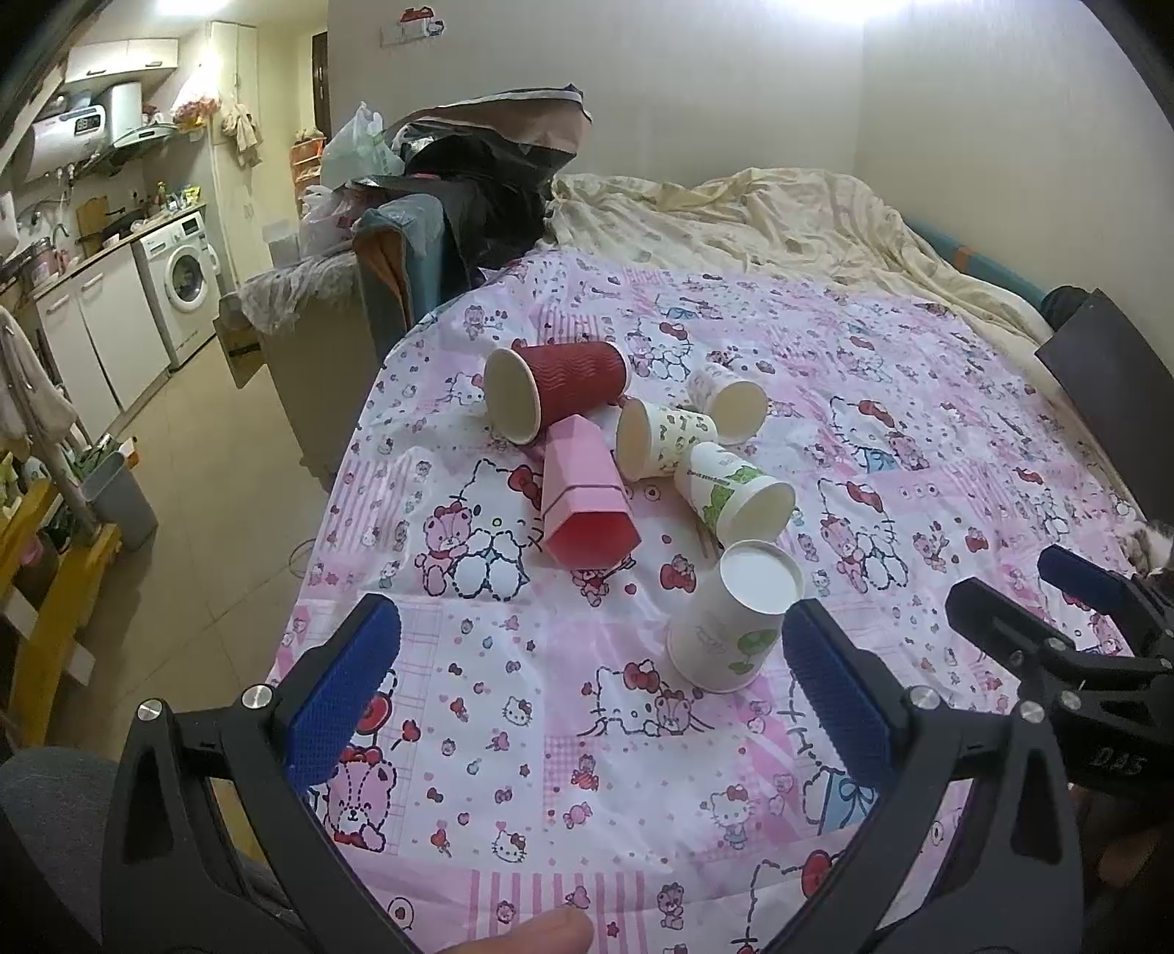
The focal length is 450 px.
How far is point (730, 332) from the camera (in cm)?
62.5
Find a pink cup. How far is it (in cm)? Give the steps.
Pixel: (593, 531)
Edges: (541, 508), (621, 482)
Apparent size = sqrt((621 - 541)**2 + (508 - 482)**2) = 84 px
Physical size ~ 5.9 cm
Distance = focal length * physical size / apparent size = 450 * 5.9 / 84 = 31.6 cm
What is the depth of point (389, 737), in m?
0.203
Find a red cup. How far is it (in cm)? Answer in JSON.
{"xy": [540, 385], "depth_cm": 36.1}
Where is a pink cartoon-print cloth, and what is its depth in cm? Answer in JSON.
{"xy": [532, 759], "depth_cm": 20.9}
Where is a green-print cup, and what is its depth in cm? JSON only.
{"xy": [739, 501], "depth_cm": 30.0}
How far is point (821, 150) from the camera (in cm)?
130.0
